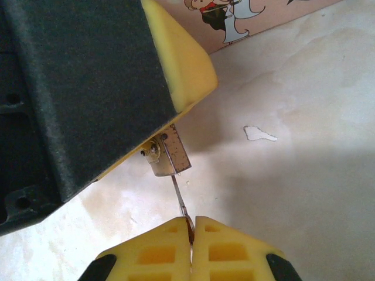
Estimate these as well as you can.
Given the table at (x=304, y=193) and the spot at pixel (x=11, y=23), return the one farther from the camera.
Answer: the table at (x=304, y=193)
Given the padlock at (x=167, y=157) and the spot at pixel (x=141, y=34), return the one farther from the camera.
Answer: the padlock at (x=167, y=157)
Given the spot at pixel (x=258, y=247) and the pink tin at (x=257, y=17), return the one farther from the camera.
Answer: the pink tin at (x=257, y=17)
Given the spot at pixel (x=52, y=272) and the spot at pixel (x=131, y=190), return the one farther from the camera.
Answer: the spot at pixel (x=52, y=272)
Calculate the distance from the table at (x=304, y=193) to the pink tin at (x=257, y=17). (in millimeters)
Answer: 80 millimetres
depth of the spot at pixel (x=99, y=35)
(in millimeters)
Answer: 60 millimetres
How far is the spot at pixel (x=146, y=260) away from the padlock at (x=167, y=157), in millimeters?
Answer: 36 millimetres
